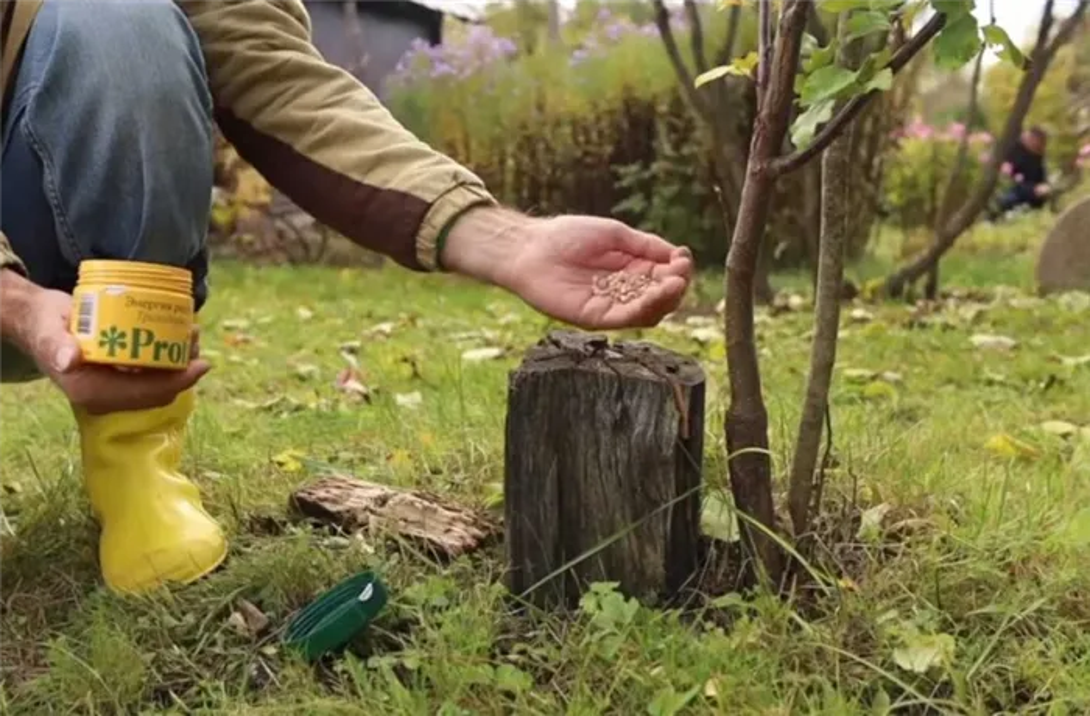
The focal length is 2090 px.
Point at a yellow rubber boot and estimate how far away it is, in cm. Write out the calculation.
Position in the image: (147, 498)
Opposite edges: (125, 413), (167, 582)
Size in the image = sqrt((167 - 125)**2 + (582 - 413)**2) = 174 px
True size ~ 16.4 cm
Distance from the camera = focal length * true size / size in the image = 2090 * 16.4 / 174 = 197.0 cm
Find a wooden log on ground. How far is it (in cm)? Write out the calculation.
Position in the image: (601, 469)
Opposite edges: (570, 606), (608, 341)
Size in the image = sqrt((608 - 570)**2 + (606 - 341)**2) = 268 px
True size ~ 23.5 cm
Distance from the camera = focal length * true size / size in the image = 2090 * 23.5 / 268 = 183.3 cm
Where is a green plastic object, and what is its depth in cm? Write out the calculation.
Position in the image: (337, 617)
Opposite edges: (293, 648), (382, 584)
Size in the image = sqrt((382 - 293)**2 + (648 - 584)**2) = 110 px
True size ~ 9.4 cm
Distance from the camera = focal length * true size / size in the image = 2090 * 9.4 / 110 = 178.6 cm
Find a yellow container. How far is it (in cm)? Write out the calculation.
Position in the image: (133, 315)
Opposite edges: (72, 298), (190, 330)
Size in the image = sqrt((190 - 72)**2 + (330 - 298)**2) = 122 px
True size ~ 10.2 cm
Distance from the camera = focal length * true size / size in the image = 2090 * 10.2 / 122 = 174.7 cm
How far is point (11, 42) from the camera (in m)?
1.93
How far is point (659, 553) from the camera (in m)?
1.84
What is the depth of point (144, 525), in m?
1.95
